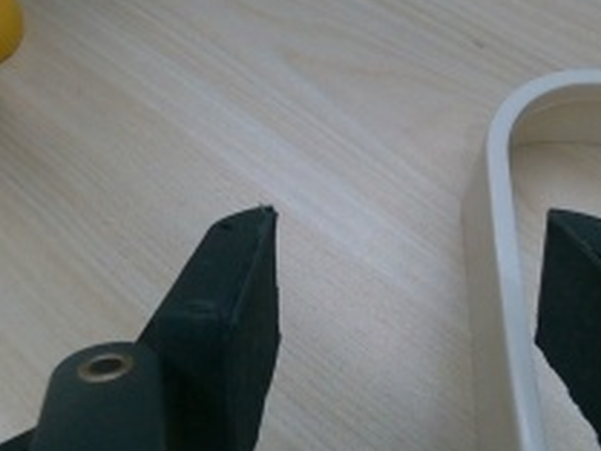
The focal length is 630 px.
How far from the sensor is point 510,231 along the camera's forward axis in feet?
0.487

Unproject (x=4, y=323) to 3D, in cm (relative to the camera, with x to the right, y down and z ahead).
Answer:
(-7.9, 2.6, 17.4)

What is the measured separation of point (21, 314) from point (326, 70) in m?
0.131

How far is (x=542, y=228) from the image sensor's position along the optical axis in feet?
0.626

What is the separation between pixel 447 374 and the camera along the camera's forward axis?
164 millimetres

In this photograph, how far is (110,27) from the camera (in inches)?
9.69

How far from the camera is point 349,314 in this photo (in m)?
0.174

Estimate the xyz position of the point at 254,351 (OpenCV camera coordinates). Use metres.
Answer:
(-0.006, 0.016, 0.082)

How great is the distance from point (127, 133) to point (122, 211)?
3.3 centimetres

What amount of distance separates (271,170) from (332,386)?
75 mm

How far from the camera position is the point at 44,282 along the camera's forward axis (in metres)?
0.181

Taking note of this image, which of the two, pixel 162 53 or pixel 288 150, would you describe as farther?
pixel 162 53

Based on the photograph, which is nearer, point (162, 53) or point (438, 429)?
point (438, 429)

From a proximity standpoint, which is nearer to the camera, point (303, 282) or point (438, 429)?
point (438, 429)

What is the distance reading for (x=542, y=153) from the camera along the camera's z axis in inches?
8.22

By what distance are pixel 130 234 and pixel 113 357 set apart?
4.88 inches

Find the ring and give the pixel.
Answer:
(501, 346)

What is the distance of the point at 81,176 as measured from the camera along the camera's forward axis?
203mm
